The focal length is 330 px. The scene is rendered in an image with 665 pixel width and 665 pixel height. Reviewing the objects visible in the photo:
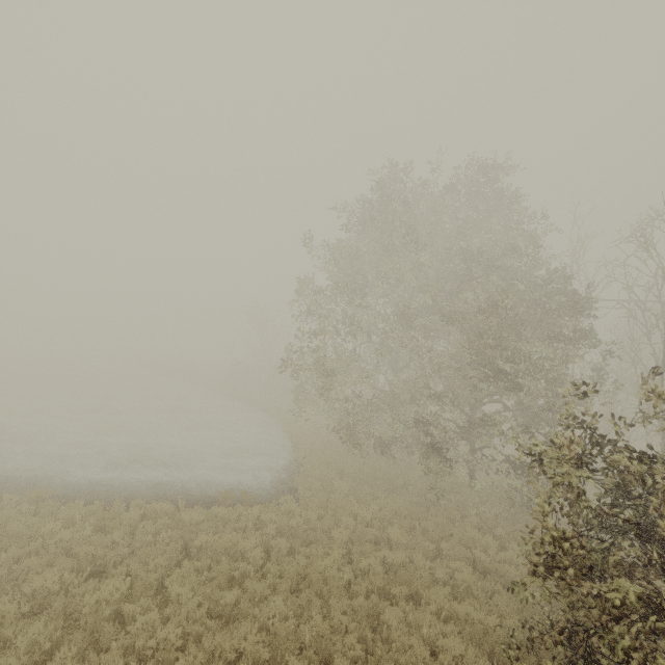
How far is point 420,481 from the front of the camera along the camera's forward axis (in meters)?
15.9

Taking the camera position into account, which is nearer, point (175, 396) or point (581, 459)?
point (581, 459)

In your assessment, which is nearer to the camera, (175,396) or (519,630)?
(519,630)

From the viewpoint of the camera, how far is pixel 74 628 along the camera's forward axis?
6.20 m

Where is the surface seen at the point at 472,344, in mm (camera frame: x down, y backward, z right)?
(487, -13547, 5694)

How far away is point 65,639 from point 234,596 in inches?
111

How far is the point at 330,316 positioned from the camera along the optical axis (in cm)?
1795

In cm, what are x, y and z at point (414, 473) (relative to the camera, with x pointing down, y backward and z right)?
(719, -1698, 417)

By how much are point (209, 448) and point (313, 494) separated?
8.00 meters

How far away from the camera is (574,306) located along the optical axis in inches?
516

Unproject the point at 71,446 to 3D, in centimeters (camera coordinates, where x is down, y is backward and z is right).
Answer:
(537, -1570, -1234)

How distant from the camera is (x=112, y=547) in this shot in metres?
8.59

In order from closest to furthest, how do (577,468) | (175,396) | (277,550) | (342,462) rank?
(577,468) → (277,550) → (342,462) → (175,396)

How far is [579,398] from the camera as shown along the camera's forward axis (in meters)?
5.27

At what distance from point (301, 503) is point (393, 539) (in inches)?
141

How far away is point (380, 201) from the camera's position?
1559 centimetres

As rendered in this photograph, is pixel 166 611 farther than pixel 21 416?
No

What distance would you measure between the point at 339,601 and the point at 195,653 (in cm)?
309

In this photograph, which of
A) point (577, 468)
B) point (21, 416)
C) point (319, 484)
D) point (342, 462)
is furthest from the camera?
point (21, 416)

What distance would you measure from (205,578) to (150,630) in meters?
1.38

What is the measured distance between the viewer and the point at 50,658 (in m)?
5.63
